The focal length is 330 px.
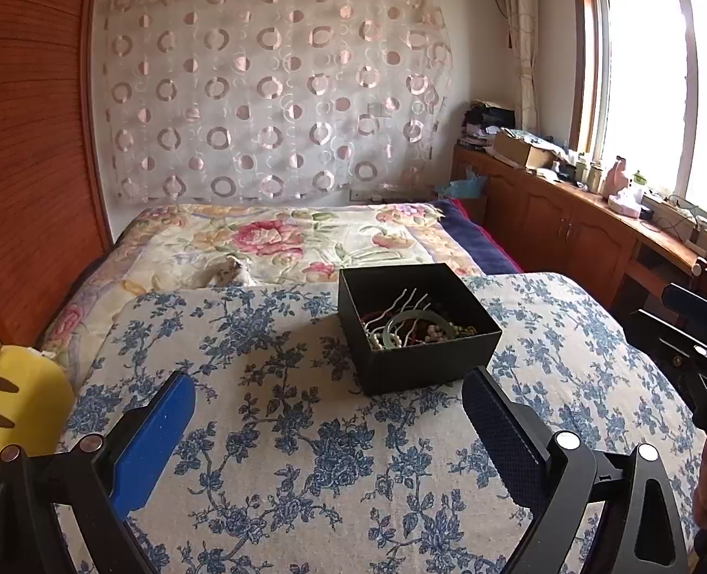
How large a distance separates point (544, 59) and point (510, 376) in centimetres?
229.0

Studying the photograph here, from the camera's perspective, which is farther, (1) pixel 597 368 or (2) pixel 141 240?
(2) pixel 141 240

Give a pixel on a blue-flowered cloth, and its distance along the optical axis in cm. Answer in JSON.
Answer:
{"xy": [309, 452], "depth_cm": 23.2}

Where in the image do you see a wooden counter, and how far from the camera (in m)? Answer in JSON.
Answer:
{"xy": [602, 224], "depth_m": 1.137}

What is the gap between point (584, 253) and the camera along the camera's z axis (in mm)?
1259

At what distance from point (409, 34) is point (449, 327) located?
214.9 cm

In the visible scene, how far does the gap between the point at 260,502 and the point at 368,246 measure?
1048mm

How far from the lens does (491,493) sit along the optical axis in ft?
0.66

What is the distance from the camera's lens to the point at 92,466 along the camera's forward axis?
0.05 meters

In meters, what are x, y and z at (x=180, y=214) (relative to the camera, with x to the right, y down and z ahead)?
(-0.704, -0.295, 1.212)

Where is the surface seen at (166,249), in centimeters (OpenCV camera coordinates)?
(-63.0, -12.4, 100.1)

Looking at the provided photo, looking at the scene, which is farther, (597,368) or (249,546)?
(597,368)

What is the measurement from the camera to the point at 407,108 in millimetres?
1938

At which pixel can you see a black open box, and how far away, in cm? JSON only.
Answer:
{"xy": [417, 327], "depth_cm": 34.7}

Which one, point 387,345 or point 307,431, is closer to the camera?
point 307,431

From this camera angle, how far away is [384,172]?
2.15 metres

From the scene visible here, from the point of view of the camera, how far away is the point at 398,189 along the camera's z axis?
87.21 inches

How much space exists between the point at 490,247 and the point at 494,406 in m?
1.26

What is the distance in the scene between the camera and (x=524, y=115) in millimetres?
1761

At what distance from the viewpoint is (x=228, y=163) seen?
1887 millimetres

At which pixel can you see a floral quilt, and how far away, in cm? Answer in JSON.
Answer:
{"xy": [287, 240], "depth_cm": 118.3}
